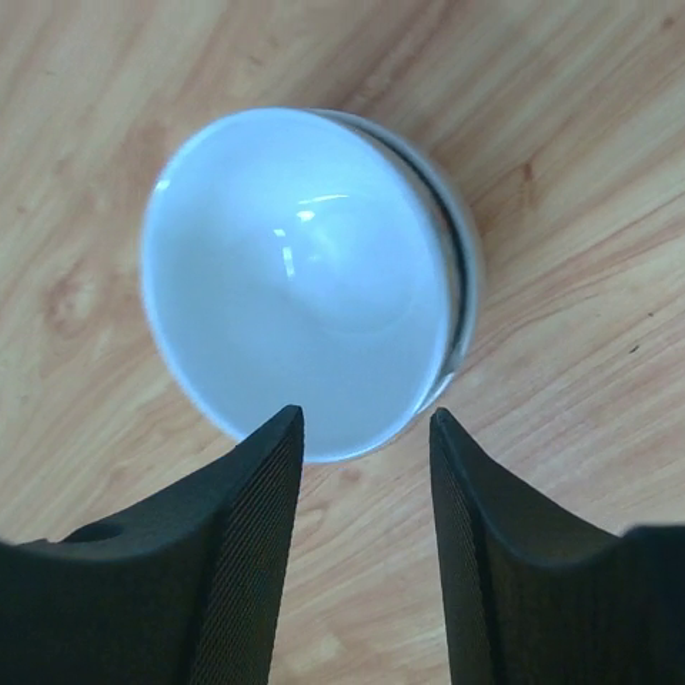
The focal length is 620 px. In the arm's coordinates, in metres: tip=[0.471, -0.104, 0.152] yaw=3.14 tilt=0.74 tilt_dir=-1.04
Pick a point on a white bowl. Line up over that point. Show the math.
White bowl: at (308, 288)
Where the gripper would land: (431, 371)
Gap right in the image ≈ -0.074 m
Gap up in the image ≈ 0.013 m
Image right, in the arm's axes = (cos(yaw), sin(yaw)) = (cos(3.14), sin(3.14)) = (-1.000, 0.002)
Image up, in the arm's axes = (-sin(yaw), cos(yaw)) = (-0.002, -1.000)
Move = gap right · image right + gap up · image up = -0.074 · (-1.000, 0.002) + 0.013 · (-0.002, -1.000) = (0.074, -0.013) m
New position = tip + move = (0.471, -0.104) + (0.074, -0.013) = (0.545, -0.117) m
Length of the move = √(0.074² + (-0.013)²) = 0.075 m
Lined up before moving (within 0.02 m)? 0.075 ≥ 0.02, so no
